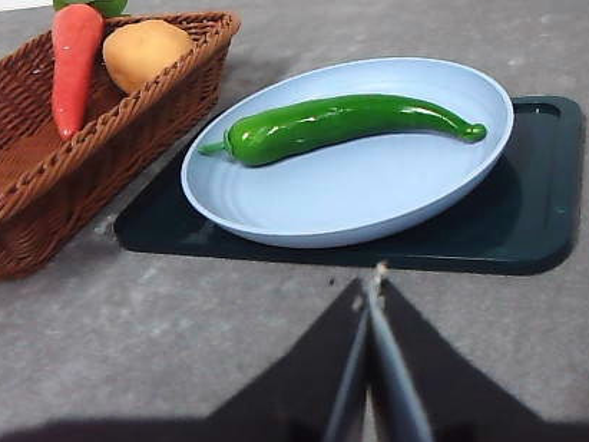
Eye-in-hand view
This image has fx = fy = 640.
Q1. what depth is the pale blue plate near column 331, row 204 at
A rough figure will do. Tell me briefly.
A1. Approximately 37 cm.

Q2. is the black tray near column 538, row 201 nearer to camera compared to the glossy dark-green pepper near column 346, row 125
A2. Yes

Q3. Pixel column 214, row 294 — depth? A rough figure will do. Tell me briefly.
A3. Roughly 35 cm from the viewpoint.

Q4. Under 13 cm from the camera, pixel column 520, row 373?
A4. No

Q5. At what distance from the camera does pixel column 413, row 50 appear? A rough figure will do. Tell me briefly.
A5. Roughly 53 cm.

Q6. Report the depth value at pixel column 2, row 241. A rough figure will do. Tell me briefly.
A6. I'd say 36 cm.

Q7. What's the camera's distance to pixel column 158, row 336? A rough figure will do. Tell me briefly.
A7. Its depth is about 33 cm.

